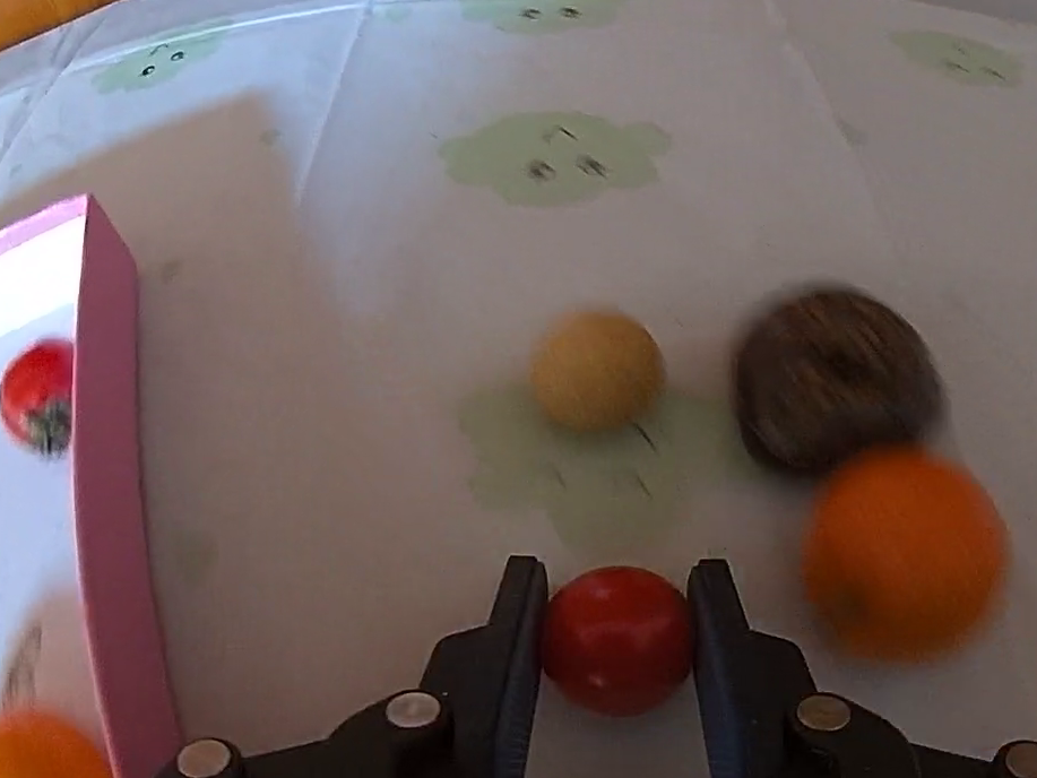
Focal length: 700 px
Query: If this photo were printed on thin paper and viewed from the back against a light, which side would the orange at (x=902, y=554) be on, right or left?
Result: left
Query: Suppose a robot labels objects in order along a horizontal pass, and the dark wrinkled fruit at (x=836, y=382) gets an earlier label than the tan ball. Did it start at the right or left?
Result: right
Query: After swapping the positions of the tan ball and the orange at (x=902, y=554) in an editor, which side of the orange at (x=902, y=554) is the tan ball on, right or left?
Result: right
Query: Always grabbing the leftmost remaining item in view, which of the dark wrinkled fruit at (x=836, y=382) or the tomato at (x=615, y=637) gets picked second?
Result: the dark wrinkled fruit
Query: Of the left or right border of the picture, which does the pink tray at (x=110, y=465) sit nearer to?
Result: left
